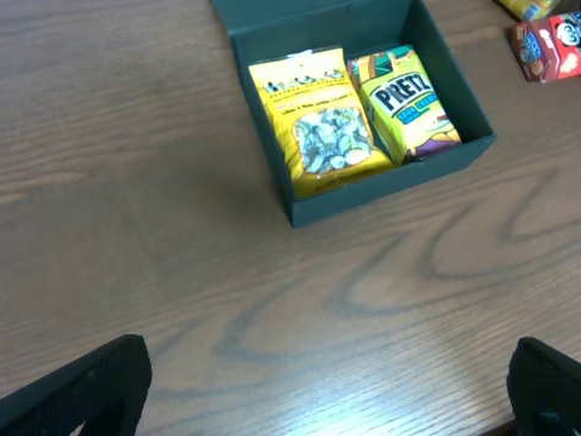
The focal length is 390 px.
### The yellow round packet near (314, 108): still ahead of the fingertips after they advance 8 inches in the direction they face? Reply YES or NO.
YES.

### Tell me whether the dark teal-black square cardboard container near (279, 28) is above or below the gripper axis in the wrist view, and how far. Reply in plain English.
Moving 2.8 inches up aligns it.

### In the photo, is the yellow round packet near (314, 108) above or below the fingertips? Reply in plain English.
The yellow round packet near (314, 108) appears above the fingertips in the photo.

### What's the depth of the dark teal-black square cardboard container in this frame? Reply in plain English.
It's roughly 15.2 inches from the lens.

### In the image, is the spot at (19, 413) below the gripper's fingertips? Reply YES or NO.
YES.

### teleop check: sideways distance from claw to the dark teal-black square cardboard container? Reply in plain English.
Close to 1.9 inches left.

